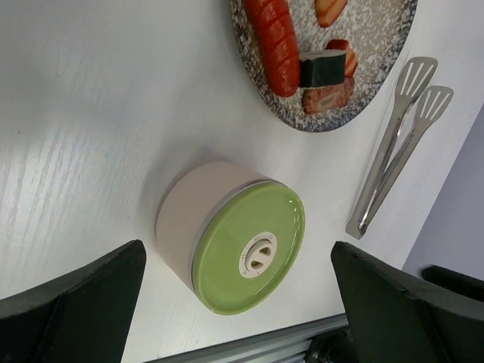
* **gripper lateral delta to the speckled grey plate located at column 376, row 33:** right by 14.8 centimeters
* **the lunch box located at column 226, row 234 L/R:** left
